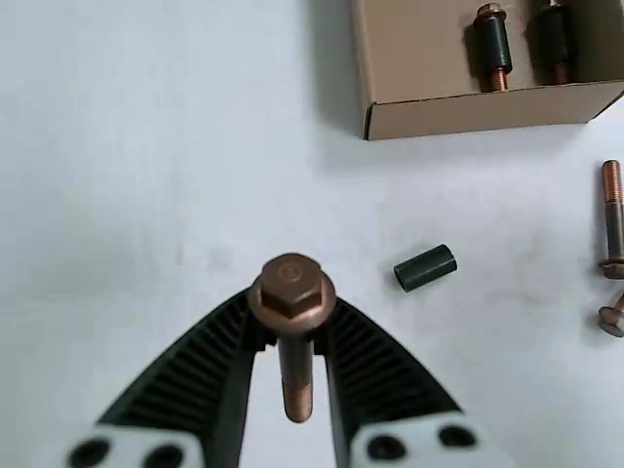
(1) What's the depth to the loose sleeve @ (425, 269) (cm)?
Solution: around 26.2 centimeters
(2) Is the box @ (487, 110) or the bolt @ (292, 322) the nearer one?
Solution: the bolt
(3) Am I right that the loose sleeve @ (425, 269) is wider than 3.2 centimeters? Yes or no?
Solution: no
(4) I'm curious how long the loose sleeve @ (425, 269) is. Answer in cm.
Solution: around 3.7 centimeters
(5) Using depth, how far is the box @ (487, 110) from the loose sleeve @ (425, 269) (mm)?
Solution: around 102 millimeters
